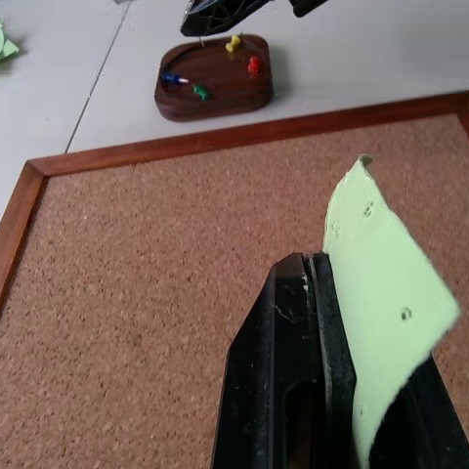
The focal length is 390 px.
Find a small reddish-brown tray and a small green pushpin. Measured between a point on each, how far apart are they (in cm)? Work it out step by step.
Small reddish-brown tray: pixel (211, 67), depth ≈ 31.2 cm
Small green pushpin: pixel (197, 88), depth ≈ 29.3 cm
Difference in the image plane ≈ 2.5 cm
Depth difference = 31.2 - 29.3 = 1.9 cm
Total distance = √(difference in the image plane² + depth difference²) = √(2.5² + 1.9²) = 3.1 cm
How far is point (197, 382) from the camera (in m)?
0.164
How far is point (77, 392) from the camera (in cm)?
16.7
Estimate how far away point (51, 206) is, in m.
0.240
